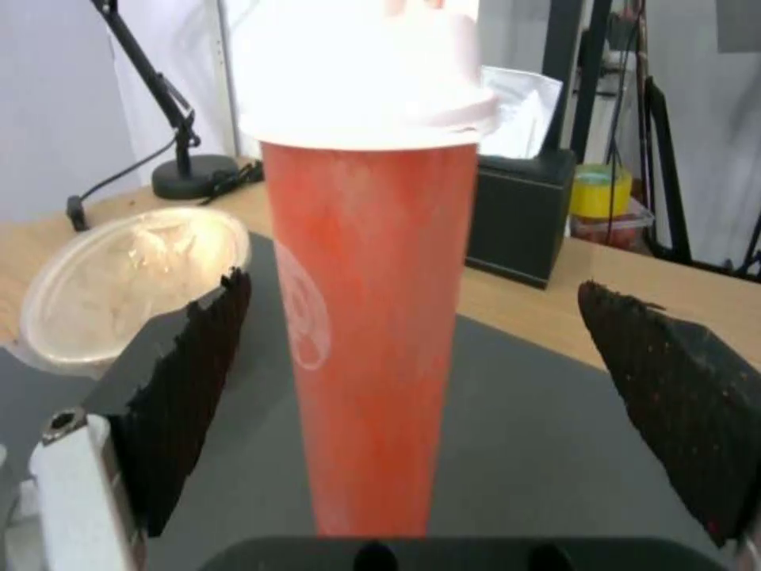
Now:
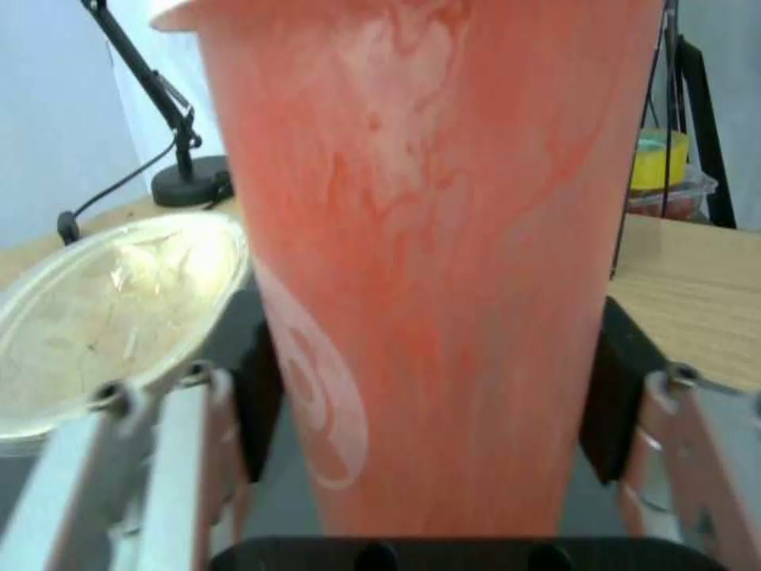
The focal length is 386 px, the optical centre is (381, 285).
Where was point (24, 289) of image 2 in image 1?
[63, 260]
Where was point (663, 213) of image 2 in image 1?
[606, 240]
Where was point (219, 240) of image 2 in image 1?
[222, 233]
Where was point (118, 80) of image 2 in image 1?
[118, 73]
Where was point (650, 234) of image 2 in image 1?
[583, 257]
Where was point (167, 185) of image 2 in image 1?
[167, 179]
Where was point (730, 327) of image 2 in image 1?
hidden
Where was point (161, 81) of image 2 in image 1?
[165, 83]
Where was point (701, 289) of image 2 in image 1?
hidden
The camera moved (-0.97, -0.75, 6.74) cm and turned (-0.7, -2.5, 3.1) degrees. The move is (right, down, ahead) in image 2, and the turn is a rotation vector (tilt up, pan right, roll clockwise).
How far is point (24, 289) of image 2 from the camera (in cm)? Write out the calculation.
Same point in image 1: (63, 260)
Lens distortion: small
Corrected for the turn = (63, 260) rotated by (0.7, 2.5, -3.1) degrees = (89, 272)
Parallax in x = 89 - 24 = 65 px
Pixels from centre = 89 - 381 = -292 px
Depth = (focal length * move right - pixels from centre * move ahead) / parallax = (386 * (-0.97) - (-292) * 6.74) / 65 = (-374.42 - (-1968.08)) / 65 = 1593.66 / 65 = 24.5 cm
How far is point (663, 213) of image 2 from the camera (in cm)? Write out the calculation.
Same point in image 1: (606, 240)
Lens distortion: small, but non-square pixels can throw off triangulation
Depth ≈ 58.4 cm
